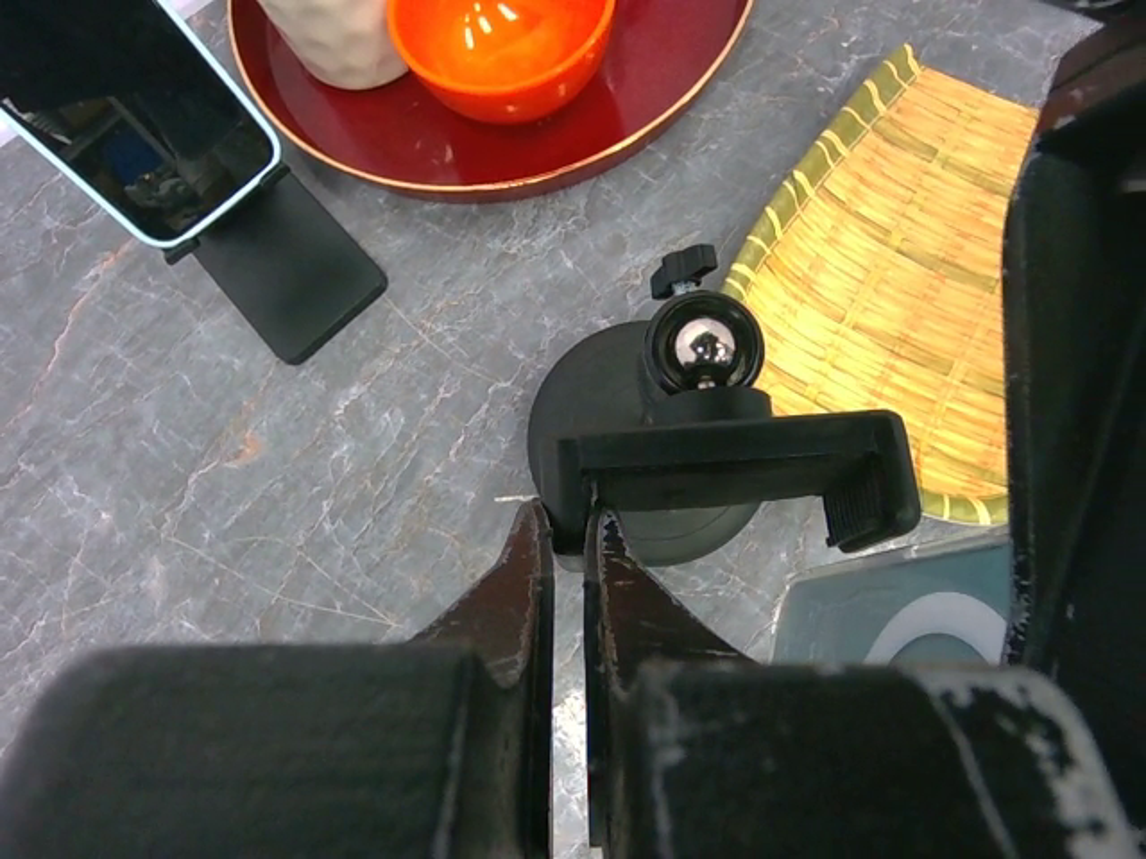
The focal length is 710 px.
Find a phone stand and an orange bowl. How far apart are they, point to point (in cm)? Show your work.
Phone stand: pixel (283, 260), depth ~ 37.2 cm
Orange bowl: pixel (498, 61), depth ~ 35.7 cm
Difference across the image ~ 15.2 cm
Depth difference = 37.2 - 35.7 = 1.5 cm
Total distance = sqrt(difference across the image**2 + depth difference**2) = sqrt(15.2**2 + 1.5**2) = 15.3 cm
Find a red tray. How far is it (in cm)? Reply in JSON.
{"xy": [387, 135], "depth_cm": 38.6}
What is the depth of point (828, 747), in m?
0.03
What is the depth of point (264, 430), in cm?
35.7
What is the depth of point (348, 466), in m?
0.35
